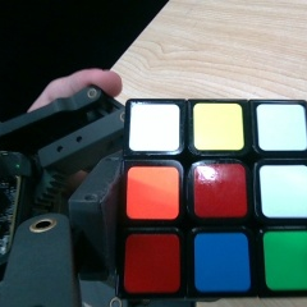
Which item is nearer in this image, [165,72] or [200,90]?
[200,90]

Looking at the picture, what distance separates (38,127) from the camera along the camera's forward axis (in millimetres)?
139

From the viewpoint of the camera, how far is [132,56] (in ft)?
1.34

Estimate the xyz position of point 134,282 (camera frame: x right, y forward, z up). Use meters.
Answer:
(-0.005, 0.079, -0.036)

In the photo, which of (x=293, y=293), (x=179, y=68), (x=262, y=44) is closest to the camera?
(x=293, y=293)

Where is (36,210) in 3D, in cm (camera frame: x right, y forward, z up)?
(-5.2, 13.2, -2.6)

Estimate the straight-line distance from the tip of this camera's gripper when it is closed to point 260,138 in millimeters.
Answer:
31

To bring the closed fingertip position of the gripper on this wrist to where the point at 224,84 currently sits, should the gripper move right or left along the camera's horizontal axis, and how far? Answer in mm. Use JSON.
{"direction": "right", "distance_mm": 46}

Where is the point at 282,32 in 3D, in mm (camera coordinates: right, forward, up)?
(121, 249, 115)

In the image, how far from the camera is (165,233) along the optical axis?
0.08 metres

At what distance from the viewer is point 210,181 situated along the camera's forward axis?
3.22 inches

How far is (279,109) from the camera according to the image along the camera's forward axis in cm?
8.5

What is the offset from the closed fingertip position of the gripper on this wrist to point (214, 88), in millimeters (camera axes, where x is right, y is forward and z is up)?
(37, 158, 70)

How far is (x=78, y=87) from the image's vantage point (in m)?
0.14

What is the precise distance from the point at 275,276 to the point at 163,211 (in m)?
0.04

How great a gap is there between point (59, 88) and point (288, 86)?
6.76 inches

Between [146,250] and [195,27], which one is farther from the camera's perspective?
[195,27]

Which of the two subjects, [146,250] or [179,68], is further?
[179,68]

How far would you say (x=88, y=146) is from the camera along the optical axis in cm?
13.1

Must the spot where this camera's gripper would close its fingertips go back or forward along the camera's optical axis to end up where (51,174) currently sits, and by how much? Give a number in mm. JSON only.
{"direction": "forward", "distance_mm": 24}

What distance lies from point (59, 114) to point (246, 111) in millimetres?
89

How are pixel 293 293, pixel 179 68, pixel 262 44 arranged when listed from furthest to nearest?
1. pixel 179 68
2. pixel 262 44
3. pixel 293 293

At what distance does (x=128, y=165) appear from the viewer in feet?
0.29

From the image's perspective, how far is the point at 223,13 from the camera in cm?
32.4

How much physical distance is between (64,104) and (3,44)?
65.1 cm

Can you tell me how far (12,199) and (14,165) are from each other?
0.01 m

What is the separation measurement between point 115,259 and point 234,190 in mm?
40
